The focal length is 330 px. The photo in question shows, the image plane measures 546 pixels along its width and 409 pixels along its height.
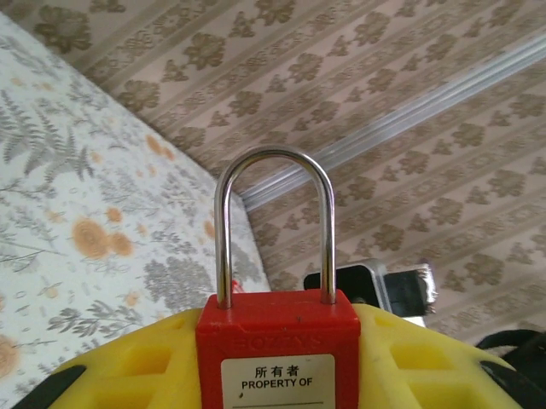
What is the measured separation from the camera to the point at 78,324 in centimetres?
28.9

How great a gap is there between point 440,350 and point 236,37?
56.5 cm

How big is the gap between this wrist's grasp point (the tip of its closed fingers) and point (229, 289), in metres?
0.021

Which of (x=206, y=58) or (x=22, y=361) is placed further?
(x=206, y=58)

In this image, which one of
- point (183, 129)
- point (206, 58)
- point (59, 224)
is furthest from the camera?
point (183, 129)

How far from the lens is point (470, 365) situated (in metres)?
0.063

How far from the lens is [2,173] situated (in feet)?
0.949

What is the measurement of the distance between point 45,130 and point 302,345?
40.1cm

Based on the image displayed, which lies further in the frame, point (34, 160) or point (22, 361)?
point (34, 160)

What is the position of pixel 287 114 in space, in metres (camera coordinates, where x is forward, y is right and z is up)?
(0.722, 0.024, 0.197)

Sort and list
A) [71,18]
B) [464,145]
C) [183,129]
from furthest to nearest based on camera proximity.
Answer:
[464,145] → [183,129] → [71,18]

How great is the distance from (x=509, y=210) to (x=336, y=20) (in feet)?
1.695

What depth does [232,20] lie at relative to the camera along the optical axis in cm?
51.1

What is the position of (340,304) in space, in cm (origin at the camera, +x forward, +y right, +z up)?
(8.4, 1.6, -2.5)

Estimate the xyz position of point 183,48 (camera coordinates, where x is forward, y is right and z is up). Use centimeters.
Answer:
(52.2, -14.6, 24.7)

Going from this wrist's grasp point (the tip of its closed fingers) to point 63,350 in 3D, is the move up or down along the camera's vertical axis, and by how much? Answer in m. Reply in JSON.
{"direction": "down", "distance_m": 0.084}

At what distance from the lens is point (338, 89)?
0.703m

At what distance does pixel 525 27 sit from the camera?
720 millimetres

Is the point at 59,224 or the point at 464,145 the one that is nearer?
the point at 59,224

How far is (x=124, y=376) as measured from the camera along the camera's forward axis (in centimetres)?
6.6

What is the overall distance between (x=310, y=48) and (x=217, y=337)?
2.018 feet

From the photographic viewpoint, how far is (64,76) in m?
0.434

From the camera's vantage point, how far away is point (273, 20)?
53.2 centimetres

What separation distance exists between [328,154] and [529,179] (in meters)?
0.440

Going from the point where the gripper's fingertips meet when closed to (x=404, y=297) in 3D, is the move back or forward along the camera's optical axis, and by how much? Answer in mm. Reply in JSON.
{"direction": "forward", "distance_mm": 75}

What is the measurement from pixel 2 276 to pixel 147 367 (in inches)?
9.94

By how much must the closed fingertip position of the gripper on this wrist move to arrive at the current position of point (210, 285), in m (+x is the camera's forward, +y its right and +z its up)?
(0.431, -0.106, -0.094)
